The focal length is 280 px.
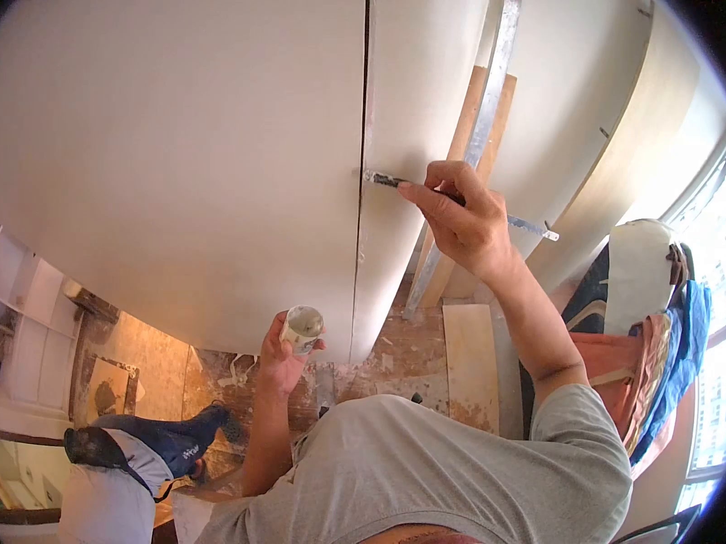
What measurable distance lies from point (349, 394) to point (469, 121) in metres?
1.482

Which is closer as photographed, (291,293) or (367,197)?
(367,197)

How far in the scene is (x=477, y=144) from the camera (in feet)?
2.590

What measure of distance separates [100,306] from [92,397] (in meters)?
0.726

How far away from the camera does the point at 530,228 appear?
1.112ft

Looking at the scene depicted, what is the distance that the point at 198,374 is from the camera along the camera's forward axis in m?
1.499

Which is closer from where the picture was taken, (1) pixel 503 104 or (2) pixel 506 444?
(2) pixel 506 444

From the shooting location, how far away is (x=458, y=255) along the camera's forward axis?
29.2 centimetres

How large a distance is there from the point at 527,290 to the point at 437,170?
187 millimetres

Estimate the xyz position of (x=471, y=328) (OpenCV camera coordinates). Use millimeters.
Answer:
(711, 359, 1703)

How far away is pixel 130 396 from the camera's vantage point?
51.82 inches

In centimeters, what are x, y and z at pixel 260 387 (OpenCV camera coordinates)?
(-17.2, 19.7, 42.4)

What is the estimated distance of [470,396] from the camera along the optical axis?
58.88 inches

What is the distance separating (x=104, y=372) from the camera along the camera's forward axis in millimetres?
1334

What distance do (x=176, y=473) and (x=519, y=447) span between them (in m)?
1.038

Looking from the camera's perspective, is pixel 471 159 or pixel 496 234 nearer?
pixel 496 234

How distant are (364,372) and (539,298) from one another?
4.617 ft

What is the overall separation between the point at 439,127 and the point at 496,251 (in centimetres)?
14.4

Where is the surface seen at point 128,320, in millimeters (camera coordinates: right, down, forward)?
(-1756, 355, 1533)

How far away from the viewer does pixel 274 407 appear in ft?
1.398

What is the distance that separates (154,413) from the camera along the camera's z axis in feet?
4.250

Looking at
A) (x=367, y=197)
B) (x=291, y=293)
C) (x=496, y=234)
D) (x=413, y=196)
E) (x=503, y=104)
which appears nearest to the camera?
(x=496, y=234)

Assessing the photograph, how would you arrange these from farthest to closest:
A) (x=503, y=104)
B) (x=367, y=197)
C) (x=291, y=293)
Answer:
(x=291, y=293), (x=503, y=104), (x=367, y=197)
